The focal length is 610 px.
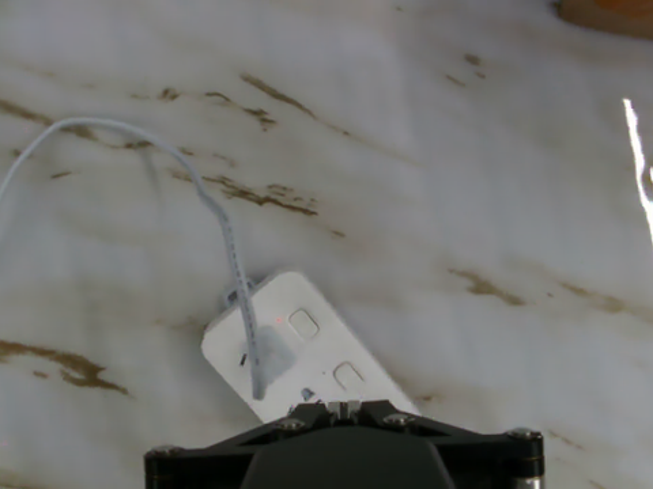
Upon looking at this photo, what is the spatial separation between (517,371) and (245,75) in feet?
0.85

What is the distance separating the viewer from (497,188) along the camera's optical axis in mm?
394

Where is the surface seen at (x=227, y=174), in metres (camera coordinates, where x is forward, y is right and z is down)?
(0.376, -0.060, -0.042)

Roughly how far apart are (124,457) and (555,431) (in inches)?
11.18

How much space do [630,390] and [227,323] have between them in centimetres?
27.9

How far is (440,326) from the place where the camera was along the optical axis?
40.0cm

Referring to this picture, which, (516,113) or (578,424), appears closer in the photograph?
(516,113)

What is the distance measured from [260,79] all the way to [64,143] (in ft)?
0.39

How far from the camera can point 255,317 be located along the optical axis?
358 millimetres

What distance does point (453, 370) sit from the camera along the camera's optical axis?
404mm

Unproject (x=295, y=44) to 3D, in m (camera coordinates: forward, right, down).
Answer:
(0.372, -0.018, -0.120)

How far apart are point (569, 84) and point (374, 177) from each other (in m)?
0.14

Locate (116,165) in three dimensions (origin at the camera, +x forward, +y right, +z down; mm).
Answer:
(369, -124, -47)

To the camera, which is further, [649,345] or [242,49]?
[649,345]

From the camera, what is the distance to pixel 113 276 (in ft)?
1.23

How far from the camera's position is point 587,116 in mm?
396

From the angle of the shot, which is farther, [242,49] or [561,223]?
[561,223]

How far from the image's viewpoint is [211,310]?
38.4cm

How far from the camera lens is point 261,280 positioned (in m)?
0.39

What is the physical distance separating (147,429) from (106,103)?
199 millimetres

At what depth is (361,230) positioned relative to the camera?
1.274 feet
